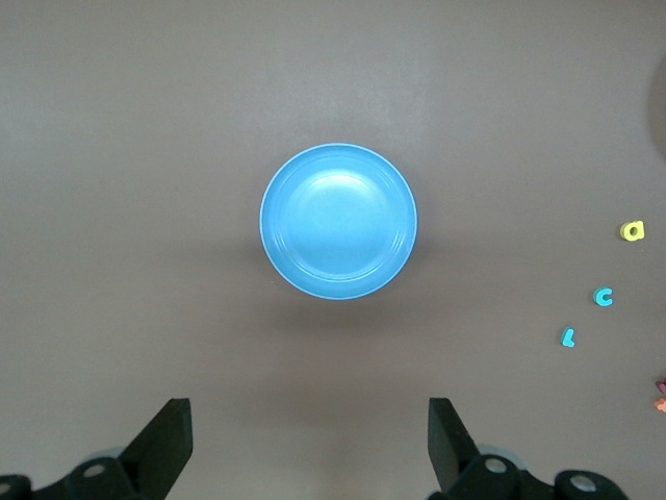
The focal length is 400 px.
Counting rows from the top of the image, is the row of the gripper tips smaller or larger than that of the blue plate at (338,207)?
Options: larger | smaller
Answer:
larger
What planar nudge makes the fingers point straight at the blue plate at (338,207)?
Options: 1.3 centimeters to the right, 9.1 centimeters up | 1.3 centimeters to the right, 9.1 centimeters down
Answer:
1.3 centimeters to the right, 9.1 centimeters up
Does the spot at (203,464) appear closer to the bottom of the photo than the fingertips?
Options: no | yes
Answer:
yes
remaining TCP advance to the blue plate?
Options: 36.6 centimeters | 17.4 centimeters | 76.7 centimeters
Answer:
36.6 centimeters
